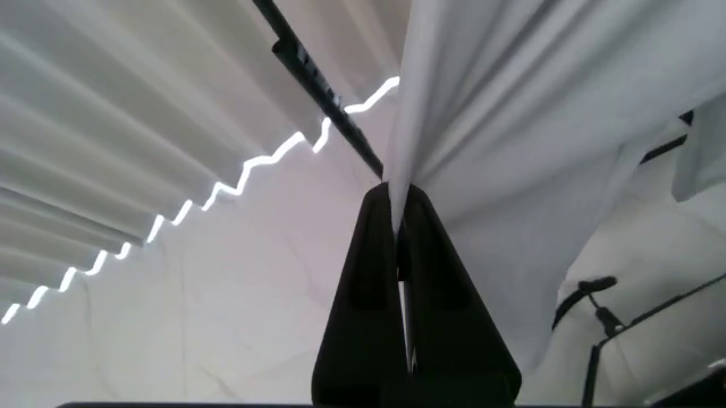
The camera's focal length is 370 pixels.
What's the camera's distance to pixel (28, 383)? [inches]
58.3 in
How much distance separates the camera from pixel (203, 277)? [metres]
1.372 m
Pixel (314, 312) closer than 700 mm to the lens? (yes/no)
No
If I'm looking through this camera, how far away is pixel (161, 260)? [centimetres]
149.8 cm
